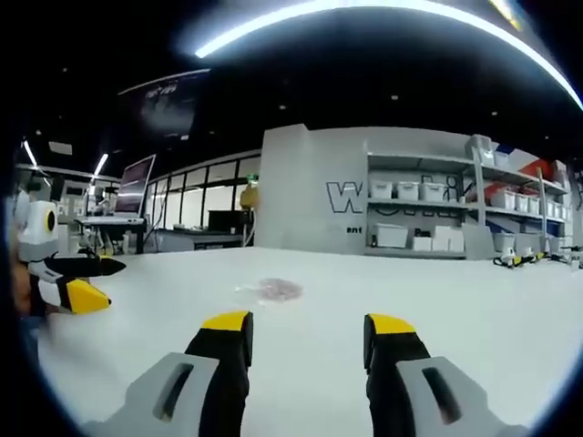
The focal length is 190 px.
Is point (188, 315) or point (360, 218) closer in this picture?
point (188, 315)

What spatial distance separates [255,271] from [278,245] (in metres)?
2.403

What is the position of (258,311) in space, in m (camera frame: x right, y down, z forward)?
(-0.070, 0.134, 0.276)

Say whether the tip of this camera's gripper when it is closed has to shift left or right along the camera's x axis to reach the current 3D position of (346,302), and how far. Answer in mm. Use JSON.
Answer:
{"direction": "right", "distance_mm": 72}

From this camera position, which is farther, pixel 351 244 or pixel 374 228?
pixel 351 244

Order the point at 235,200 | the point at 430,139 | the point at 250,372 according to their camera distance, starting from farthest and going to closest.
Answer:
the point at 235,200 → the point at 430,139 → the point at 250,372

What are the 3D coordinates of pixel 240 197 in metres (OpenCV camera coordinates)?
(-0.934, -0.446, 2.776)

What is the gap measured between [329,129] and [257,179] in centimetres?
178.1

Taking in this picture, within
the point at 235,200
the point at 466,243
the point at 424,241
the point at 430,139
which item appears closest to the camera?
the point at 466,243

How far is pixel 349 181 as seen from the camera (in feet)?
9.112

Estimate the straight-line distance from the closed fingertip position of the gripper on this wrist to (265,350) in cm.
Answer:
10.6

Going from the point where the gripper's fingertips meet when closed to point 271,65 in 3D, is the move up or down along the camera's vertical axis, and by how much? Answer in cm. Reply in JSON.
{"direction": "up", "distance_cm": 205.9}

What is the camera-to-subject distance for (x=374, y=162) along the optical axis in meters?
2.320

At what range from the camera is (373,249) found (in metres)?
2.147

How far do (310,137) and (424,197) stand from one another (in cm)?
202.1

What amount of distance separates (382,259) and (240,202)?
2.302 metres

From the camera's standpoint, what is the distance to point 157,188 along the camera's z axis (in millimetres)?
4404

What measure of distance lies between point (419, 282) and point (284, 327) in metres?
0.436

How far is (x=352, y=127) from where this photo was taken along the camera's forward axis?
2.798 metres

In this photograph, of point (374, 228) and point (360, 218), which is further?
point (360, 218)

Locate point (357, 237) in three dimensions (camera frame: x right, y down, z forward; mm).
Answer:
(791, 153, 2705)

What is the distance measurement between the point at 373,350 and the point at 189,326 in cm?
22.7

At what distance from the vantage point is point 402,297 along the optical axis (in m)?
0.359

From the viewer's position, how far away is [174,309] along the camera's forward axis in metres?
0.222

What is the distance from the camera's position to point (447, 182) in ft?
7.626

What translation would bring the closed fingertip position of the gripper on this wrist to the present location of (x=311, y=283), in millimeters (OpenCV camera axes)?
(10, 89, 344)

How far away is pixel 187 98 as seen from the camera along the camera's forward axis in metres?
0.517
